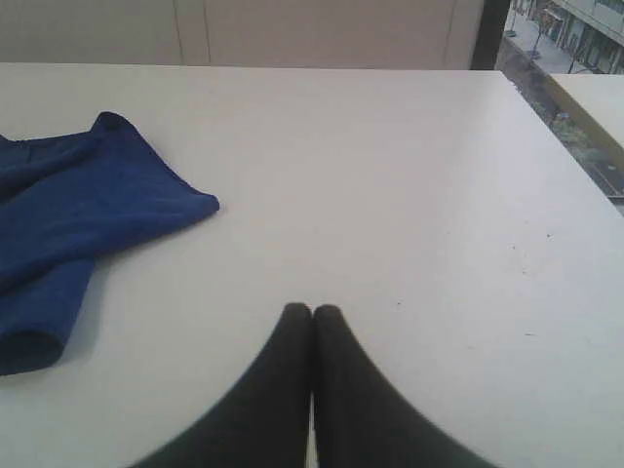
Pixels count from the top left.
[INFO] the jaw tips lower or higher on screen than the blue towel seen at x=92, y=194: lower
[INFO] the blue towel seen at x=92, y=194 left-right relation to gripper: left
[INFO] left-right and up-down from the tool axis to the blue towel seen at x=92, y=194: left 18.0 cm; down 5.5 cm
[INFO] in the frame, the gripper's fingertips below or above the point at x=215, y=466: above
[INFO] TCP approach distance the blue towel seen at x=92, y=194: 28.7 cm
